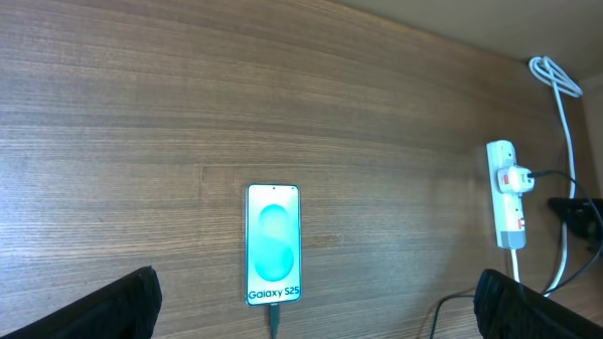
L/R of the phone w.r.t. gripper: Left
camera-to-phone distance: 40.8 cm
